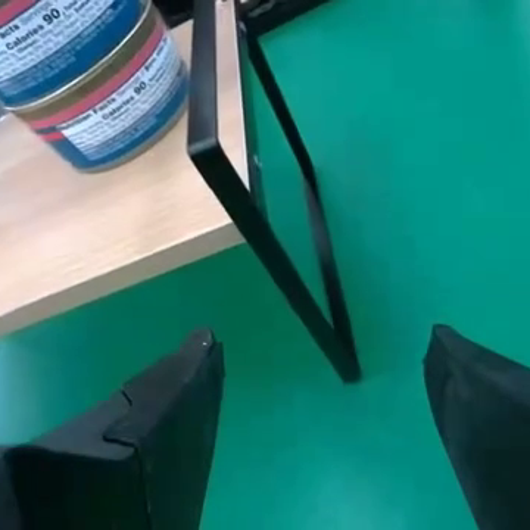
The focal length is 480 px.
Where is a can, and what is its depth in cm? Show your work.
Pixel: (112, 112)
Edge pixels: (53, 146), (178, 52)
Apparent size = sqrt((178 - 53)**2 + (146 - 52)**2) = 156 px
Real size ~ 7.6 cm
Distance from the camera = focal length * real size / apparent size = 480 * 7.6 / 156 = 23.4 cm
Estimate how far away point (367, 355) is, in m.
0.292
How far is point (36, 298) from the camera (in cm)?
19.9
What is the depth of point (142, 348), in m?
0.374
